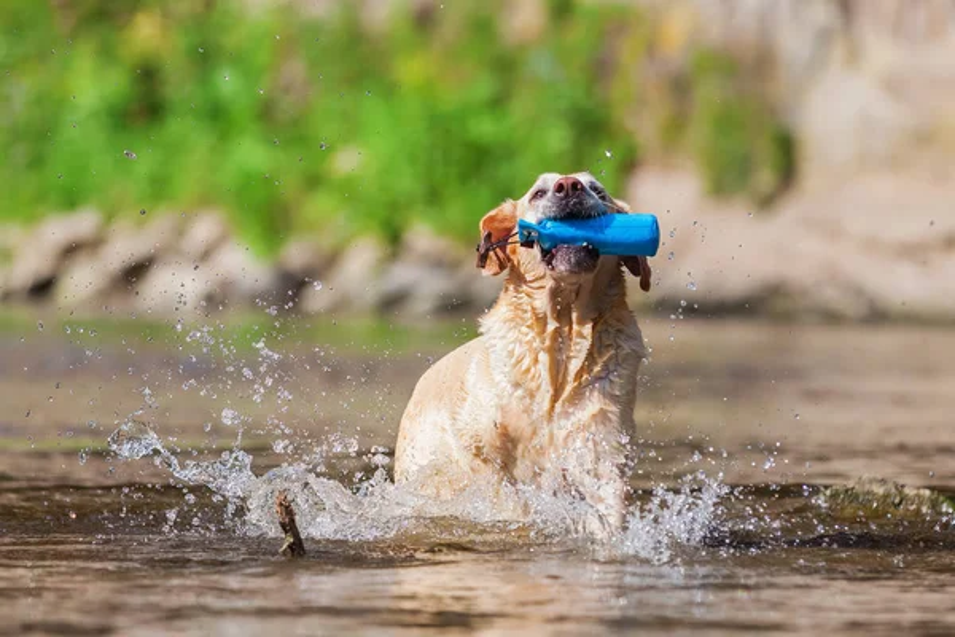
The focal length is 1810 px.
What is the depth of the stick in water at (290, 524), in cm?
773.4
